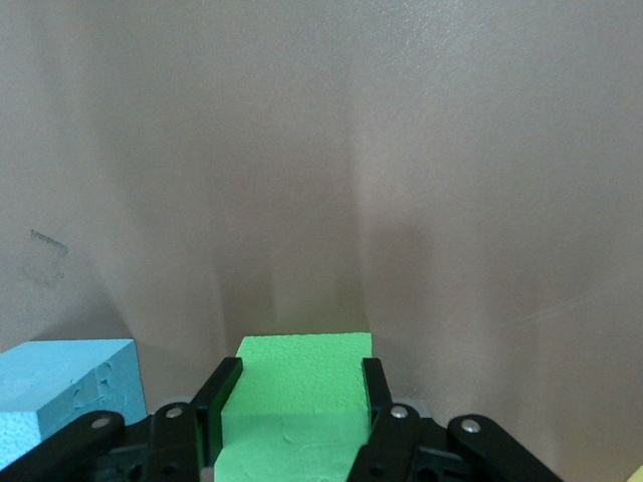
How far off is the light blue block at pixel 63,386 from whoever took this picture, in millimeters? The camera is 152 millimeters from the light blue block at pixel 63,386.
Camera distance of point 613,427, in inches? Roughly 7.1 inches from the viewpoint.
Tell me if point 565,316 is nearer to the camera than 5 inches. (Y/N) N.
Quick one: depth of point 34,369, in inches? The depth is 6.6 inches.
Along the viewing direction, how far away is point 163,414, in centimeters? About 11.6 centimeters from the camera.
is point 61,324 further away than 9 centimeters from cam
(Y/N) Y.
